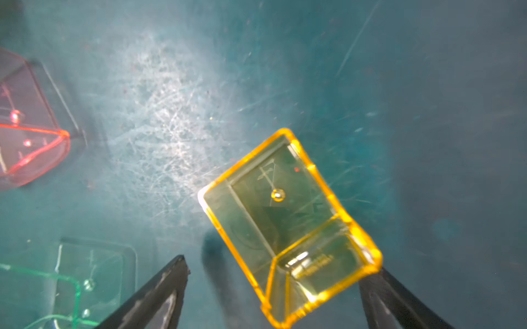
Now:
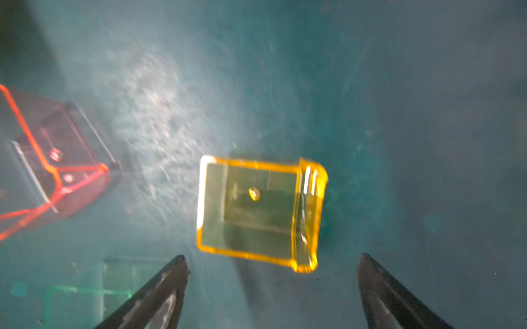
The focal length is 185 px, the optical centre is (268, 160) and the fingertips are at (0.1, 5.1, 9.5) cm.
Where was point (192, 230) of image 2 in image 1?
[158, 214]
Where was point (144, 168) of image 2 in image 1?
[110, 138]
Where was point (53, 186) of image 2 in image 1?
[11, 152]
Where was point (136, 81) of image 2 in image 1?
[107, 39]
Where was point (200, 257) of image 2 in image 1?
[166, 246]
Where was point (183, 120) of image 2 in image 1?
[155, 86]
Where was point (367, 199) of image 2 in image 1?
[364, 193]
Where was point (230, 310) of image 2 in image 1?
[195, 311]
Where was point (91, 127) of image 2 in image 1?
[54, 87]
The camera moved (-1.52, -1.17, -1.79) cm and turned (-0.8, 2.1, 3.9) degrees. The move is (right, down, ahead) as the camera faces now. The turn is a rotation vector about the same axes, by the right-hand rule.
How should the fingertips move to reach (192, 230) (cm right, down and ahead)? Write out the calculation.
Same point in image 1: (158, 214)
Lens distortion: small
Without the rotation = (158, 214) rotated by (0.8, -2.1, -3.9) degrees = (153, 220)
Disparity in x = 153 - 192 = -39 px
Pixels from centre = 153 - 268 = -115 px
Depth = (focal length * move right - pixels from centre * move ahead) / disparity = (185 * (-1.52) - (-115) * (-1.79)) / (-39) = (-281.2 - 205.85) / (-39) = -487.05 / (-39) = 12.5 cm
Right of the camera ~ -5.1 cm
Down from the camera ~ 4.4 cm
From the fingertips = (right, down, depth) - fingertips = (-5.1, 4.4, 12.5) - (0.1, 5.1, 9.5) = (-5.2, -0.7, 3.0) cm
Would closing now pinch that exact spot? no
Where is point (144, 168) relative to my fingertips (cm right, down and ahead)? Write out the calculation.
Same point in image 1: (110, 138)
Lens distortion: small
Without the rotation = (110, 138) rotated by (0.8, -2.1, -3.9) degrees = (96, 146)
Disparity in x = 96 - 144 = -48 px
Pixels from centre = 96 - 268 = -172 px
Depth = (focal length * move right - pixels from centre * move ahead) / disparity = (185 * (-1.52) - (-172) * (-1.79)) / (-48) = (-281.2 - 307.88) / (-48) = -589.08 / (-48) = 12.3 cm
Right of the camera = (x - centre x) * depth / focal length = (144 - 268) * 12.3 / 185 = -8.2 cm
Down from the camera = (y - centre y) * depth / focal length = (168 - 160) * 12.3 / 185 = 0.5 cm
From the fingertips = (right, down, depth) - fingertips = (-8.2, 0.5, 12.3) - (0.1, 5.1, 9.5) = (-8.3, -4.6, 2.8) cm
Would closing now pinch that exact spot? no
